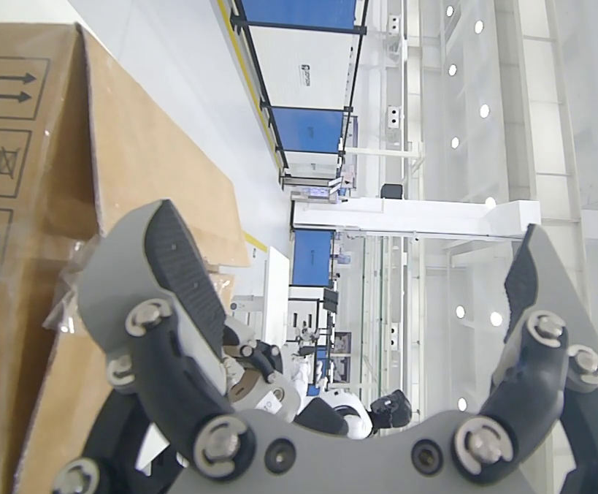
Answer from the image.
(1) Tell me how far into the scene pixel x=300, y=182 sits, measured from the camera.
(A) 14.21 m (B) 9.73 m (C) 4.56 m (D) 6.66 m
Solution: D
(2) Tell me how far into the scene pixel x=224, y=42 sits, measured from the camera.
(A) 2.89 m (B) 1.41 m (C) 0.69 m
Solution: A
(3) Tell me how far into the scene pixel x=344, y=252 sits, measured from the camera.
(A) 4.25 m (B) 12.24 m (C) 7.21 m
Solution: C
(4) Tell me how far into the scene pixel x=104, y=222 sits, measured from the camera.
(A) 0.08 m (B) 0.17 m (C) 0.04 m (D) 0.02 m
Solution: B
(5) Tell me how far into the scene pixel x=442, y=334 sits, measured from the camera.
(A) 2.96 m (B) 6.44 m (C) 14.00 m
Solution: B
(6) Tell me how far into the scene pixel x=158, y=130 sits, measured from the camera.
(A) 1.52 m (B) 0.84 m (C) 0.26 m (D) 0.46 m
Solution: C
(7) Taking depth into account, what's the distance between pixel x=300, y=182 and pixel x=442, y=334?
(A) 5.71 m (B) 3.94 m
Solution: B
